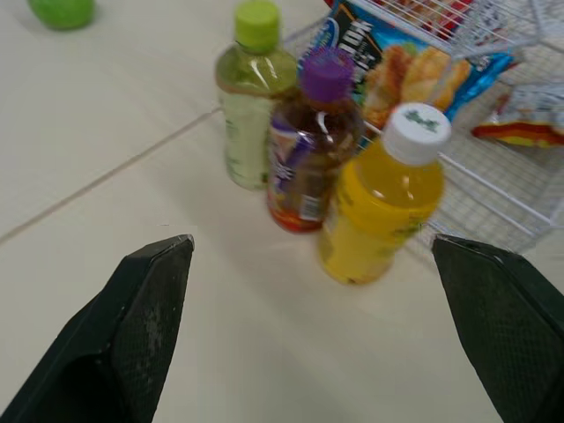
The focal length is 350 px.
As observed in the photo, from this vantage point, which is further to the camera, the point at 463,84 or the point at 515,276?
the point at 463,84

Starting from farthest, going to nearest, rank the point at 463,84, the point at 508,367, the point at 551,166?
the point at 551,166, the point at 463,84, the point at 508,367

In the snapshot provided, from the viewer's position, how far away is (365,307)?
276 mm

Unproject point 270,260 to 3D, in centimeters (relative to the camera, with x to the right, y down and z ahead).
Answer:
(-1.1, 4.1, 29.5)

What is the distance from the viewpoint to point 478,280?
0.079 m

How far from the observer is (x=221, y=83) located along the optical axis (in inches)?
9.59

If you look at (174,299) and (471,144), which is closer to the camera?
(174,299)

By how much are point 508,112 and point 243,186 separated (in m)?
0.266

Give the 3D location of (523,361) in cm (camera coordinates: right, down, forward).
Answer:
(4.6, 2.9, 6.5)

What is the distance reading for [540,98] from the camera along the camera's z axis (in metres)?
0.315

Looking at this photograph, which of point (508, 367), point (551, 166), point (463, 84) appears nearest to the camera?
point (508, 367)

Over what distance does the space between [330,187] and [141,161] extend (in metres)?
0.200

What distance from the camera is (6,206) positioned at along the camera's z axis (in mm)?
304

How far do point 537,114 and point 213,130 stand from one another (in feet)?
1.026

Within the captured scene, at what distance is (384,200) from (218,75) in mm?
147

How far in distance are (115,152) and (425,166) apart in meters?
0.296

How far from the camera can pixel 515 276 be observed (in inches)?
2.71

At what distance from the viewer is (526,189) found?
34.5 cm

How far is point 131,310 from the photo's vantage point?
0.063 metres

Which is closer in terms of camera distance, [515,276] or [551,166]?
[515,276]

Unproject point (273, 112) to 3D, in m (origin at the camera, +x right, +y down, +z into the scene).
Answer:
(-0.007, -0.065, 0.225)

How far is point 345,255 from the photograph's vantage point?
0.803 ft

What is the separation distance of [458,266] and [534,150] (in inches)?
14.76
